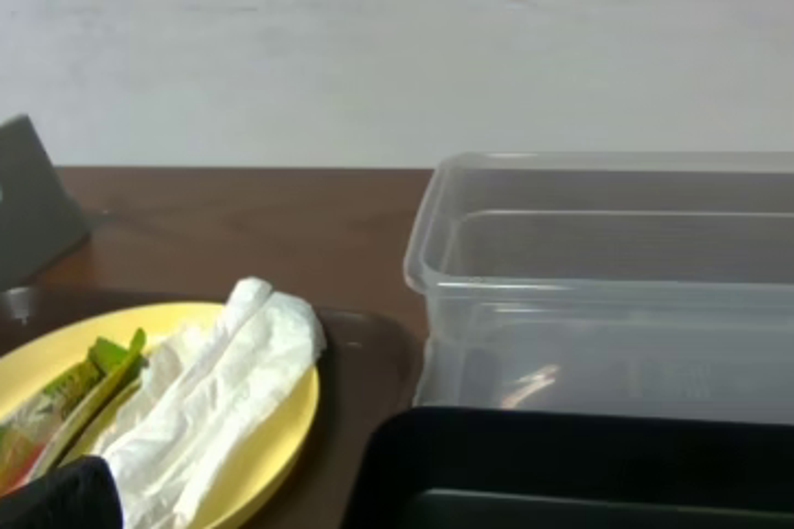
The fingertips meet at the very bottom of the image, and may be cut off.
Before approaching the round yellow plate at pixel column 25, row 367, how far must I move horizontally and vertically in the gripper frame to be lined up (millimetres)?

229 mm to the left, 132 mm down.

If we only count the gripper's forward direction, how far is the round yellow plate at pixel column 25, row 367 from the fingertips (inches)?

9.4 in.

